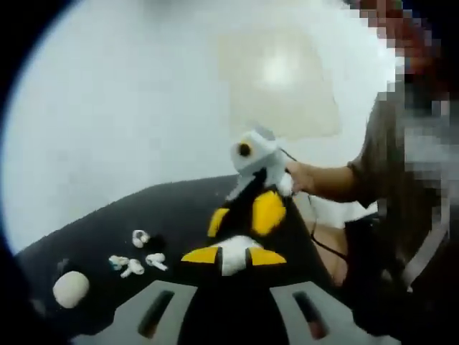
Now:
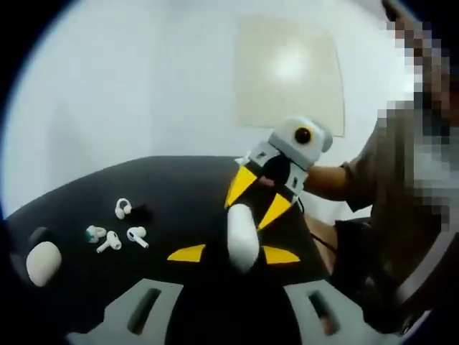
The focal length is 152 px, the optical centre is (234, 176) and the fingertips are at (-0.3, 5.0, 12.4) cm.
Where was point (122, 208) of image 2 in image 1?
[139, 238]
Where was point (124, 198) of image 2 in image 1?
[139, 229]
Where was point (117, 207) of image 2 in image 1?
[134, 238]
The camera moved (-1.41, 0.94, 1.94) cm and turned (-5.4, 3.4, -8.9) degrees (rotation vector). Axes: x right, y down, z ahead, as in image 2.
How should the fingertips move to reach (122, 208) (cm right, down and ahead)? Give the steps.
In image 1: (139, 238)
Lens distortion: too large to triangulate
Depth ≈ 17.0 cm
Right of the camera ≈ -15.8 cm
Down from the camera ≈ 4.4 cm
From the fingertips = (right, down, depth) - fingertips = (-15.8, 4.4, 17.0) - (-0.3, 5.0, 12.4) = (-15.5, -0.6, 4.6) cm
Is that point where the fingertips would close? no
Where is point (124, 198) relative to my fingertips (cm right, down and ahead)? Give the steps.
In image 1: (139, 229)
Lens distortion: too large to triangulate
Depth ≈ 22.8 cm
Right of the camera ≈ -20.5 cm
Down from the camera ≈ 4.0 cm
From the fingertips = (right, down, depth) - fingertips = (-20.5, 4.0, 22.8) - (-0.3, 5.0, 12.4) = (-20.2, -1.0, 10.4) cm
Is that point where the fingertips would close? no
